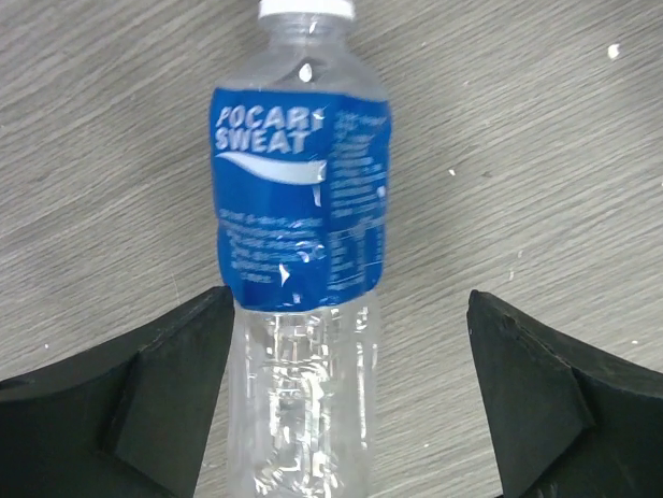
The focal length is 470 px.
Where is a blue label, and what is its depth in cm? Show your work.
Position in the image: (298, 142)
Opposite edges: (293, 311), (301, 93)
Apparent size = √((301 − 293)² + (311 − 93)²) = 218 px
Real size ≈ 6.5 cm
Depth = focal length × real size ÷ apparent size = 470 × 6.5 ÷ 218 = 14.0 cm
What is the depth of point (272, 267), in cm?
14.2
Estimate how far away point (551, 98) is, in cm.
19.4
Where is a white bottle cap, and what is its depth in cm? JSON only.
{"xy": [270, 8], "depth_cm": 16.3}
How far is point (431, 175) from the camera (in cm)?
20.2
